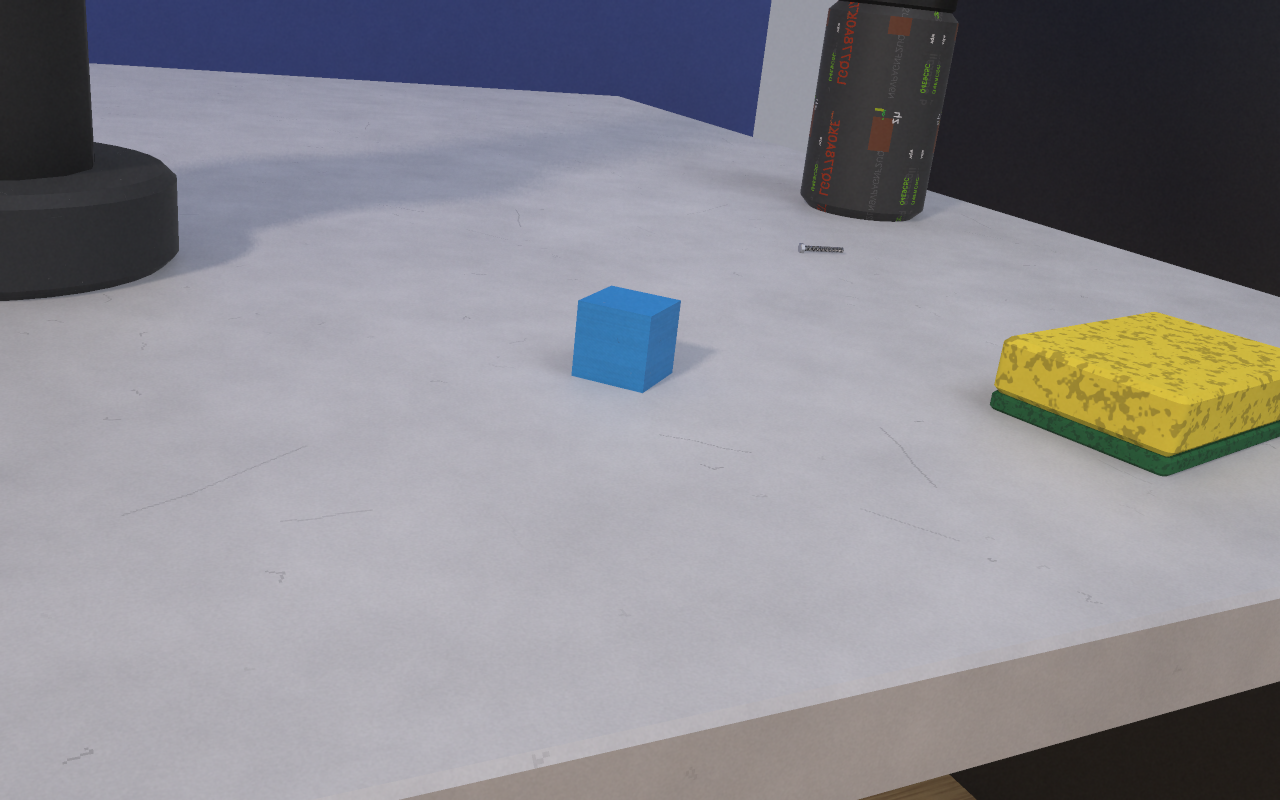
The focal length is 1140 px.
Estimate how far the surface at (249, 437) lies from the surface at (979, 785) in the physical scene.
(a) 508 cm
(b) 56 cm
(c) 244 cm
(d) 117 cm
d
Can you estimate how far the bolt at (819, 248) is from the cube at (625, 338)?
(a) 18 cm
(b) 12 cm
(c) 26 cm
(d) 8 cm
c
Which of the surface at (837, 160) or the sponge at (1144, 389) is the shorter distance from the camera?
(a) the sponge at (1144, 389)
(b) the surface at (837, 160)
a
